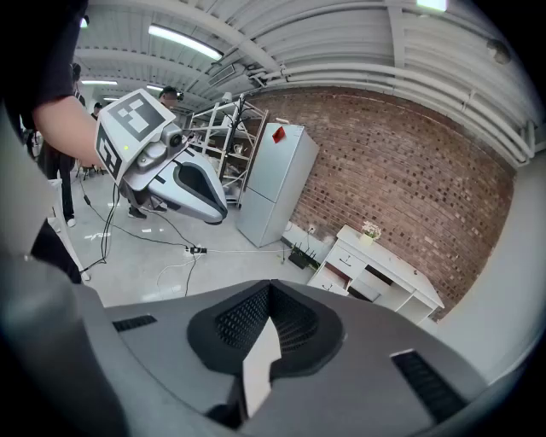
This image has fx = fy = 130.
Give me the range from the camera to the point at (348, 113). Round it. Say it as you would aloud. One hundred twenty-nine centimetres.
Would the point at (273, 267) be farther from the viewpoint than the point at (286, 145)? Yes.
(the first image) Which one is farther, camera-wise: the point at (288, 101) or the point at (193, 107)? The point at (193, 107).
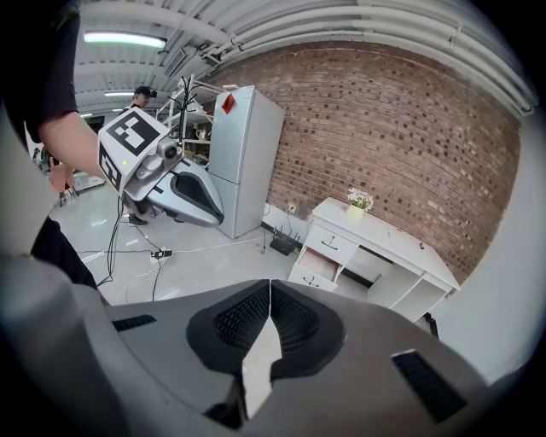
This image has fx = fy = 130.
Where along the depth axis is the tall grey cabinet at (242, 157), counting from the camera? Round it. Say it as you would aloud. One hundred seven centimetres.
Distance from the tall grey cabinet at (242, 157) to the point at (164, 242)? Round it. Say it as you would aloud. One hundred twenty-two centimetres.
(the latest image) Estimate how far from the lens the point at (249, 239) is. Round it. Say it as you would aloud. One hundred fifty-six centimetres.
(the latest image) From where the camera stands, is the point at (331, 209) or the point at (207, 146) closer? The point at (331, 209).
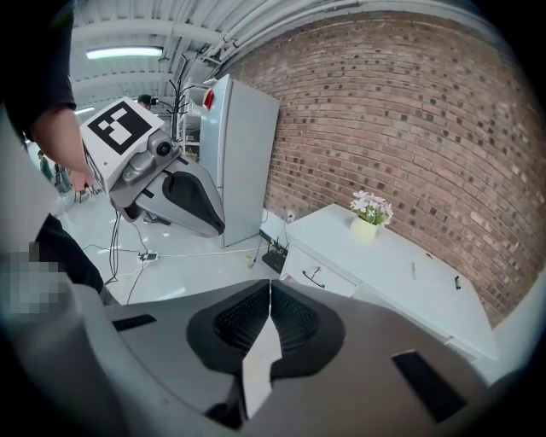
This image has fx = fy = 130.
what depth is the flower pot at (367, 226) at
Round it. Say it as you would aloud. Fifty centimetres.
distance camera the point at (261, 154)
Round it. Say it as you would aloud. One hundred fourteen centimetres.
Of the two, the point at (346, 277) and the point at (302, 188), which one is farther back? The point at (302, 188).
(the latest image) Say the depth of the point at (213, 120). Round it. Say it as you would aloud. Eighty-three centimetres.
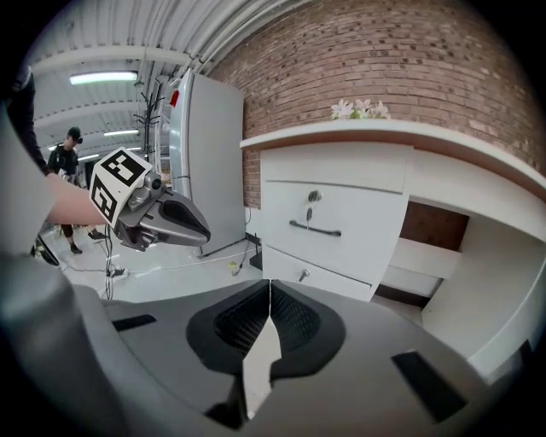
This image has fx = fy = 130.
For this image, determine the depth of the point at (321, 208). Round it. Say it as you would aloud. Twenty-six centimetres.
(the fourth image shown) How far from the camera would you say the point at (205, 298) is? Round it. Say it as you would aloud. Seven centimetres.
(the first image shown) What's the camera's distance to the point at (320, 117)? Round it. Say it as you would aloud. One hundred fifty-five centimetres.
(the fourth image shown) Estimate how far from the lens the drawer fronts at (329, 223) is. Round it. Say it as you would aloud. Twenty-five centimetres.
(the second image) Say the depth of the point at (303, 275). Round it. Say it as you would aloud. Eighty-two centimetres.
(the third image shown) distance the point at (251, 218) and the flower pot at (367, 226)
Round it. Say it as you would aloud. One hundred fifteen centimetres.
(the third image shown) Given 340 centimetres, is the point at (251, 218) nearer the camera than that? Yes.
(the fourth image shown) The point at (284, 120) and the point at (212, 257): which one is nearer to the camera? The point at (284, 120).
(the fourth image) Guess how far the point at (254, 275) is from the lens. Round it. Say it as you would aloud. Eighty-eight centimetres.
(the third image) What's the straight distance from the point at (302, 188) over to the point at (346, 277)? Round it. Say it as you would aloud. Eighty-seven centimetres.
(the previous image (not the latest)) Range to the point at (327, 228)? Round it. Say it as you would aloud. Fifty-seven centimetres.
